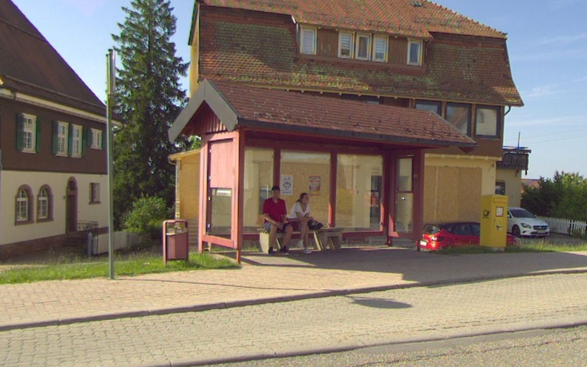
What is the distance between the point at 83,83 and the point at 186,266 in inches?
1353

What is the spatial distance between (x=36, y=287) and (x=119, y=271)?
1471 mm

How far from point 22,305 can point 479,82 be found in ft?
83.9

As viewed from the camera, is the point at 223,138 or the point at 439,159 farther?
the point at 439,159

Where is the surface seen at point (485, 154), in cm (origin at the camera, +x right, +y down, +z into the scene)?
(960, -139, 2861)

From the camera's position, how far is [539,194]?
116 ft

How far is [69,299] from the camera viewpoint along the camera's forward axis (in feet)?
24.3

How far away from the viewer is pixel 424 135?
1180 centimetres

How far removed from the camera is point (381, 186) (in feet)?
47.0

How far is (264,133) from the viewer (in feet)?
42.6

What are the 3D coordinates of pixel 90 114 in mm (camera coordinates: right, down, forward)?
(-13005, -4230, 38708)

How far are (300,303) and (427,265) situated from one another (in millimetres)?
3694

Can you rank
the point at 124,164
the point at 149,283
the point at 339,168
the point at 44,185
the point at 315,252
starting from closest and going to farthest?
the point at 149,283 < the point at 315,252 < the point at 339,168 < the point at 44,185 < the point at 124,164

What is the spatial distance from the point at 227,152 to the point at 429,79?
1934cm

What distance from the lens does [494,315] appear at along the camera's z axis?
7282 mm

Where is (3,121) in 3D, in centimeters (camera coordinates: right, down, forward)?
(-1417, -292, 2967)

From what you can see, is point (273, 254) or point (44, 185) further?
point (44, 185)

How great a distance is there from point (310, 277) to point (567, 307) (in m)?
3.78

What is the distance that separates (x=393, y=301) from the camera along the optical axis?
26.6ft

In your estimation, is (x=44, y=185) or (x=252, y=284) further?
(x=44, y=185)

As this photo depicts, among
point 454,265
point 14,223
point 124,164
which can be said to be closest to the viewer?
point 454,265

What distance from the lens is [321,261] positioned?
1077 cm

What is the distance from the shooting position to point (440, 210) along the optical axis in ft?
93.6
